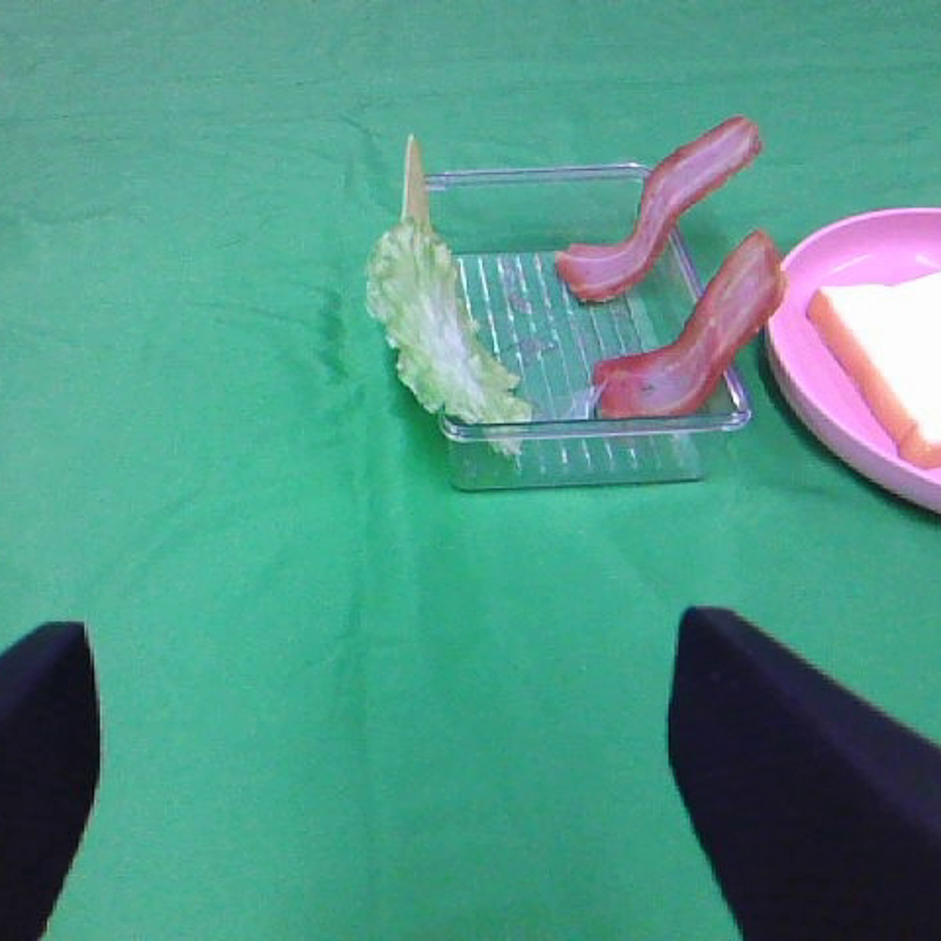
Was the camera aimed too far left to have the orange crust at (924, 451) centred?
=> Yes
From the wrist camera's view, which side of the orange crust at (924, 451) faces away from the gripper: right or left?
=> Right
